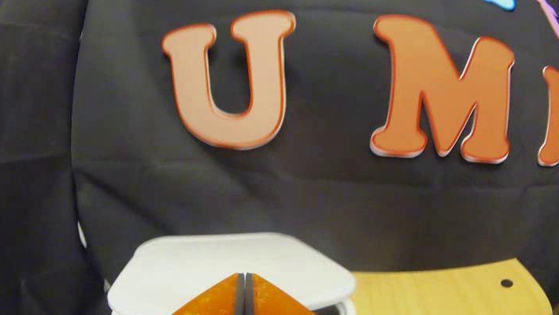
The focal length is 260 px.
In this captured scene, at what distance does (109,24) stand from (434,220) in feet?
3.293

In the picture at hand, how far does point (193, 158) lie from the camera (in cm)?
55.3

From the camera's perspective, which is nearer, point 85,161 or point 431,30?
point 431,30

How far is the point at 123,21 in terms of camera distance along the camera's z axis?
1.563 ft

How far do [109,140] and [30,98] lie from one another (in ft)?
0.847

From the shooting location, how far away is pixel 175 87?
51.7 centimetres

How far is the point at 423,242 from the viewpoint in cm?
53.2

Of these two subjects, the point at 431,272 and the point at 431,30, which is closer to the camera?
the point at 431,30

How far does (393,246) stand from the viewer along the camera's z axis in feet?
1.799

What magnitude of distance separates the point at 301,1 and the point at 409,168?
0.446 metres

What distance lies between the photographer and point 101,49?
481 mm

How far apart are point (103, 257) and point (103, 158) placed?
367 millimetres

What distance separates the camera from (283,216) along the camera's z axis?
1.855 ft

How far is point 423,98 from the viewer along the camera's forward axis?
427 millimetres

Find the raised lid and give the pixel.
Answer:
(231,266)

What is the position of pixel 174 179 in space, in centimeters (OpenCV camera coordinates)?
(-25.0, 6.2, 56.2)

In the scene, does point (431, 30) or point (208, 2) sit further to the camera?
point (208, 2)

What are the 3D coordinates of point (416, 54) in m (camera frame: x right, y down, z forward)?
(0.279, -0.223, 0.405)
